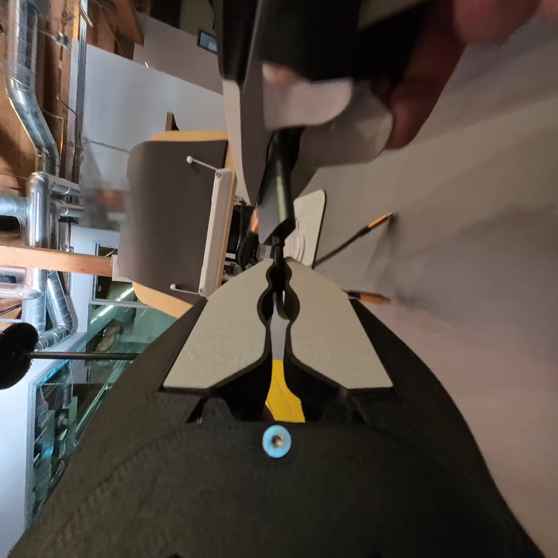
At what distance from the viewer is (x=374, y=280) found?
0.867 ft

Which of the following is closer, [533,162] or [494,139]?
[533,162]

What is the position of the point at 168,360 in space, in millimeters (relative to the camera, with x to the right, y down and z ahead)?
(-33, 24, 70)

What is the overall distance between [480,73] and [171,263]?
47.0 centimetres

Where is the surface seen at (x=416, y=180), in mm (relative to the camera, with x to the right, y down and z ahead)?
(133, -95, 226)

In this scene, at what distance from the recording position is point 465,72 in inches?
7.66

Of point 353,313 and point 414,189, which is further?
point 414,189

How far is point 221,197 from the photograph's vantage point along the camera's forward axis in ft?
1.215

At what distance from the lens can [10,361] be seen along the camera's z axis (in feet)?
4.745

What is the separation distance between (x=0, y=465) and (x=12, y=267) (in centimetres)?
218.8

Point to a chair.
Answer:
(172,217)

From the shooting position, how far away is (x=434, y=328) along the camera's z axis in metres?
0.191

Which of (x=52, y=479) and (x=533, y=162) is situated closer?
(x=533, y=162)

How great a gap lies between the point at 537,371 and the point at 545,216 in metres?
0.090

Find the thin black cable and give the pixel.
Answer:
(279, 256)

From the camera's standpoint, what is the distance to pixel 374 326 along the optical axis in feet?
0.269

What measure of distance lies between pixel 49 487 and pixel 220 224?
5.991 meters

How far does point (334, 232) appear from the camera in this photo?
0.356m

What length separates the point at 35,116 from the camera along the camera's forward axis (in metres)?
2.474
